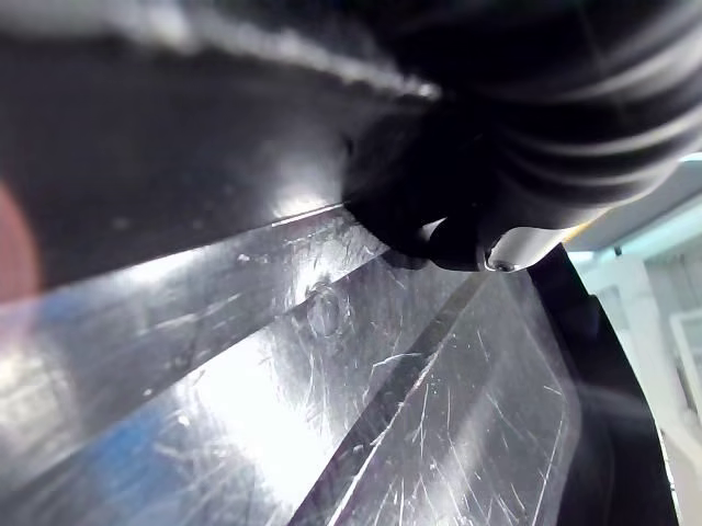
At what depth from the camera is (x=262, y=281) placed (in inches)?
2.60

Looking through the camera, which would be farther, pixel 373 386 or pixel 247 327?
pixel 373 386

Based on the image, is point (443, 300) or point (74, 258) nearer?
point (74, 258)

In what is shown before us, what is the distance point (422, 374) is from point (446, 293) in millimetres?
35

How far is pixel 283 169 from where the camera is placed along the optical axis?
0.061 metres

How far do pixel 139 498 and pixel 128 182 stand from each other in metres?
0.043

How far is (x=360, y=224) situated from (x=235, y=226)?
0.126 feet

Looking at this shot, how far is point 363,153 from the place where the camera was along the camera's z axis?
6.8 centimetres

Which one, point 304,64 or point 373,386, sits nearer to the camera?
point 304,64

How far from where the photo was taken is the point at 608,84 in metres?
0.041

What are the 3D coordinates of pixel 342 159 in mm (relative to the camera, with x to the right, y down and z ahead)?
(-3, -23, 66)

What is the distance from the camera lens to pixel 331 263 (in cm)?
8.2

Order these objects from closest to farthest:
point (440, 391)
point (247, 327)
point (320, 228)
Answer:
1. point (247, 327)
2. point (320, 228)
3. point (440, 391)

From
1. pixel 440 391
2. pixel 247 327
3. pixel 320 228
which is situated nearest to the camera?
pixel 247 327

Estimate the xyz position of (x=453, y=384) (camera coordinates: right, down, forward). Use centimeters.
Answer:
(3.2, 3.7, 11.1)

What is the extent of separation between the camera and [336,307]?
0.081 m

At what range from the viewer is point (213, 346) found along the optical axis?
0.056 meters

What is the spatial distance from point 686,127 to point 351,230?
6.6 centimetres

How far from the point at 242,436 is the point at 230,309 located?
0.070ft

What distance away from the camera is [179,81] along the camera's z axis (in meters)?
0.041

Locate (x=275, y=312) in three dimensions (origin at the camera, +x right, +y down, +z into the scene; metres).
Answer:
(-0.017, 0.008, 0.067)

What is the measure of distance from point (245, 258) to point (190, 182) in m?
0.017

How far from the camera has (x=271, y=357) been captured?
63 millimetres
